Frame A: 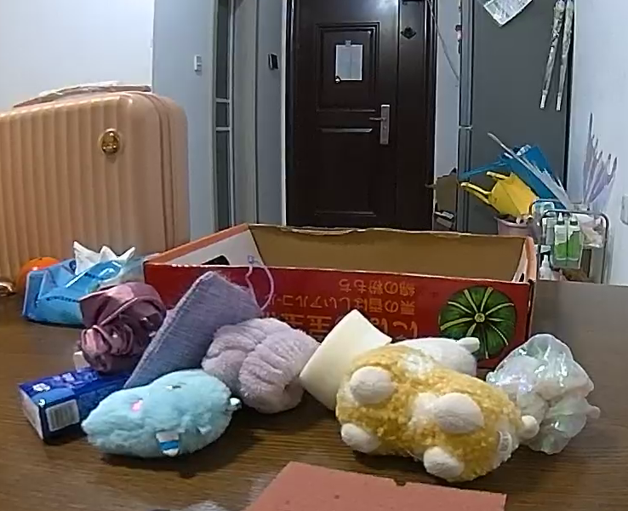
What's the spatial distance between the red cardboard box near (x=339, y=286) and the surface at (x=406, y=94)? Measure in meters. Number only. 4.50
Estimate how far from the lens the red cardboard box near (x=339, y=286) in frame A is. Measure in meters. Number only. 0.48
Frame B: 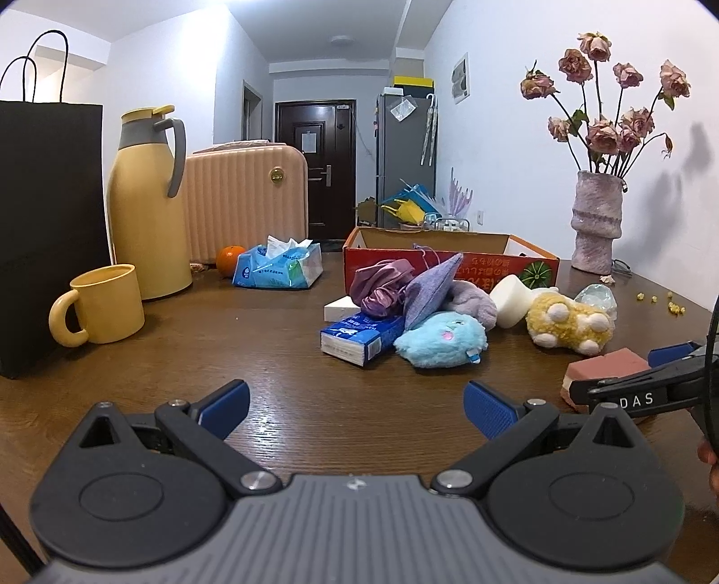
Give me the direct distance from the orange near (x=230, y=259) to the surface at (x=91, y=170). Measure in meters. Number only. 0.29
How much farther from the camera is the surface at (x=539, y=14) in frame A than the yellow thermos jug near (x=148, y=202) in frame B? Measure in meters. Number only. 2.47
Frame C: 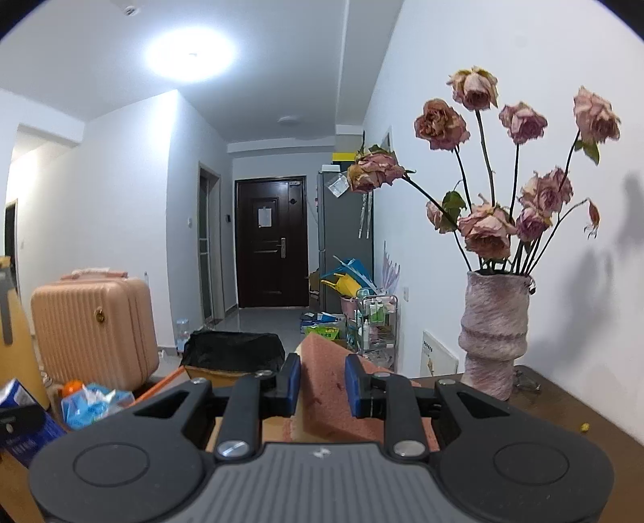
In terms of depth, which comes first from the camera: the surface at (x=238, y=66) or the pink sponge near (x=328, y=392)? pink sponge near (x=328, y=392)
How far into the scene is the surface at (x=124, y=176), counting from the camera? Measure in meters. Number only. 2.37
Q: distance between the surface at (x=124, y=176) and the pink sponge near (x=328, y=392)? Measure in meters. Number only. 3.24
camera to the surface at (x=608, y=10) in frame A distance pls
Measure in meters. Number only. 2.08
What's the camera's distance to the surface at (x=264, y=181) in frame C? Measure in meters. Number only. 4.50
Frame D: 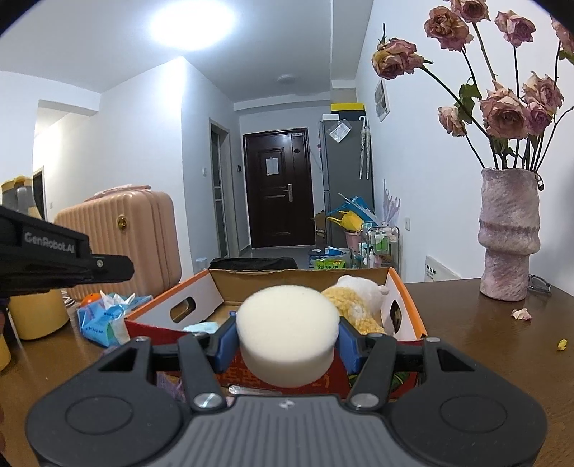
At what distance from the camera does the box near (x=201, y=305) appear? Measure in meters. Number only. 0.42
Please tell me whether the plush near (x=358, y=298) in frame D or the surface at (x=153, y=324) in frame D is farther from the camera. surface at (x=153, y=324) in frame D
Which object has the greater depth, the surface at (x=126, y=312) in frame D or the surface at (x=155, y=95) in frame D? surface at (x=155, y=95) in frame D
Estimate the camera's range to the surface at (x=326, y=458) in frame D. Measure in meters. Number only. 0.04
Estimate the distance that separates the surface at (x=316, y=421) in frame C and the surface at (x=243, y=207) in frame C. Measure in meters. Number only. 4.83
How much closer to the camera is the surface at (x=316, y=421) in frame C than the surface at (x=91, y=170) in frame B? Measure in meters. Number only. 0.24
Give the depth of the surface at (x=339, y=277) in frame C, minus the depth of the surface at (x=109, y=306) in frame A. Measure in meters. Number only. 2.35
